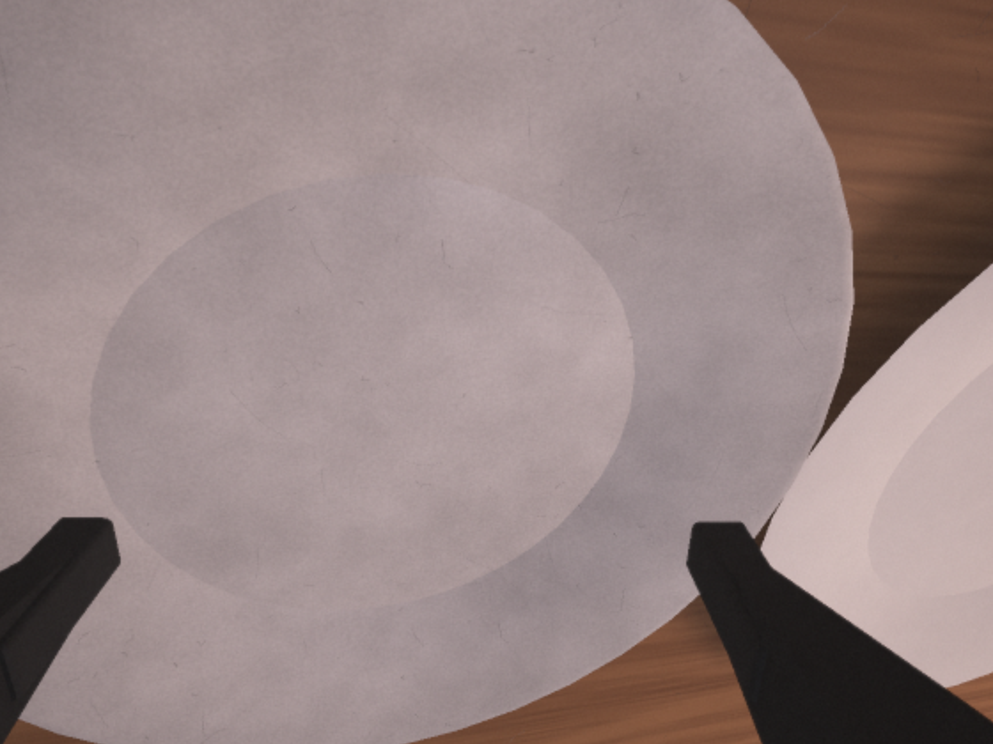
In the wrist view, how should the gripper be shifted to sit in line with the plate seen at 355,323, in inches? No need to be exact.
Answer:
left by 1 in, up by 1 in
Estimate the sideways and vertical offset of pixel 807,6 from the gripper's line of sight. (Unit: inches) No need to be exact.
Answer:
right by 3 in, up by 4 in
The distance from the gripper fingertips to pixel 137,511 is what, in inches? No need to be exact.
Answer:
3 in
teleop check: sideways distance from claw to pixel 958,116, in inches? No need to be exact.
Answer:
right by 5 in
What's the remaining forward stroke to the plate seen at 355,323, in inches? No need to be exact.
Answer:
2 in
